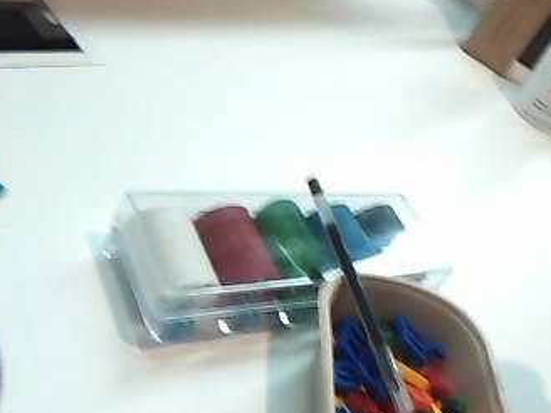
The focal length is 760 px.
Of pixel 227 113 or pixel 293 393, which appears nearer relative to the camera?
pixel 293 393

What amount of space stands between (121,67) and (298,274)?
0.792ft

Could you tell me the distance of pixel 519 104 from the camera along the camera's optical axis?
855 millimetres

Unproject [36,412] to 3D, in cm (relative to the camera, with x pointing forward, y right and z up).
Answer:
(36.7, -10.5, -9.1)

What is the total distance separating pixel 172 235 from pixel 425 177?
30.4cm

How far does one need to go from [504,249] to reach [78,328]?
365mm

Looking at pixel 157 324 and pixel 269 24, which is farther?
pixel 269 24

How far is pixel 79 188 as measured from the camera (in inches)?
18.92

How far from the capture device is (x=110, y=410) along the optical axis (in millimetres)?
381

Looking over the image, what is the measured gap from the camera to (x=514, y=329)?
55.2cm

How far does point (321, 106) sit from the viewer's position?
2.218 ft

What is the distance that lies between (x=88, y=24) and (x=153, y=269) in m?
0.29

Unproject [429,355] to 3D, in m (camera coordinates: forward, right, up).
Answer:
(0.456, 0.092, -0.089)

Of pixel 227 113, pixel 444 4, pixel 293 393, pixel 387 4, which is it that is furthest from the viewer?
pixel 444 4

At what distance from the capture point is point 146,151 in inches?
20.94

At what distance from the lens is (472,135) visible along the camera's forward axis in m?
0.76

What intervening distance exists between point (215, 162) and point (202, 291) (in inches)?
6.69

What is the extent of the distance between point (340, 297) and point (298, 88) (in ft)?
0.94

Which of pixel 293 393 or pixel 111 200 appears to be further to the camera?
pixel 111 200

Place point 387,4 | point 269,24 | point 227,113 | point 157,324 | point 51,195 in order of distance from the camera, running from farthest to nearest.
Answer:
point 387,4 → point 269,24 → point 227,113 → point 51,195 → point 157,324

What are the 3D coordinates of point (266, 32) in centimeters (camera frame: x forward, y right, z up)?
(73.8, -0.9, 16.9)

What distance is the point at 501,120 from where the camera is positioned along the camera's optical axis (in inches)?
32.39

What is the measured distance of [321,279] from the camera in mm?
453
